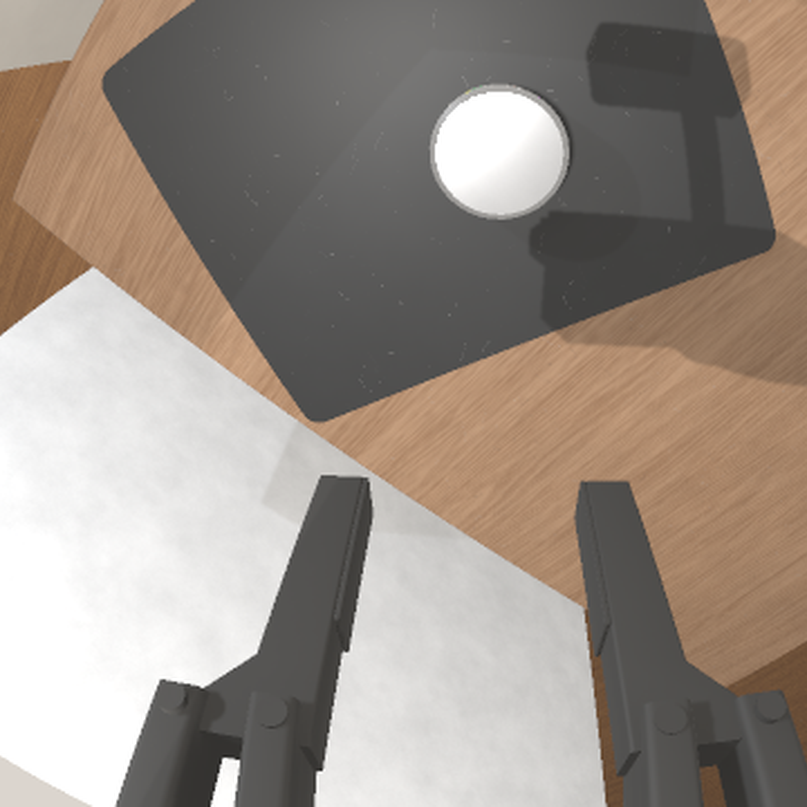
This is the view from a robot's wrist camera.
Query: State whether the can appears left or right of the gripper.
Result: right
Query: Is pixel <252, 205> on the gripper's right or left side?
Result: left
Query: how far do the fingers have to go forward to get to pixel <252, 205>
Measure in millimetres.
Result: 316
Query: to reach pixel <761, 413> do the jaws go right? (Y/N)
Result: Y
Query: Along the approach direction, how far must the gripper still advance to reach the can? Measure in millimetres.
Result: 280
